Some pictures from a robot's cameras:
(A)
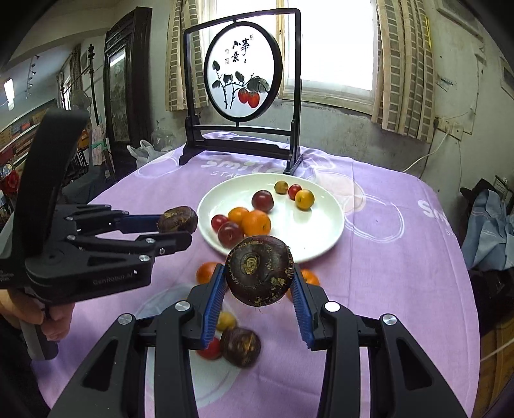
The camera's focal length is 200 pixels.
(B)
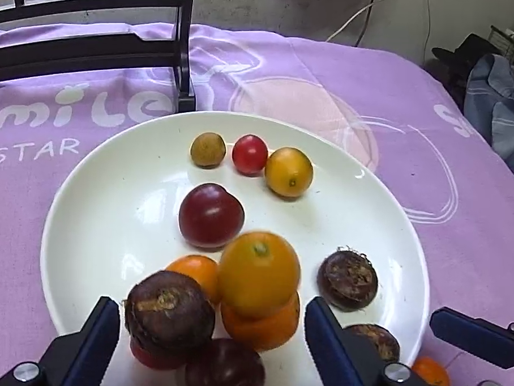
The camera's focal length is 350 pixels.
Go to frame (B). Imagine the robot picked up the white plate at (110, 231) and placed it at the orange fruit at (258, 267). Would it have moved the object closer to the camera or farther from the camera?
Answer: closer
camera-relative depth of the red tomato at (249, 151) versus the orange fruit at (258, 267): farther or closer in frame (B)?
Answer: farther
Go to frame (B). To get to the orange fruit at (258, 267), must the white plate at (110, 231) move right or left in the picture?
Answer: right
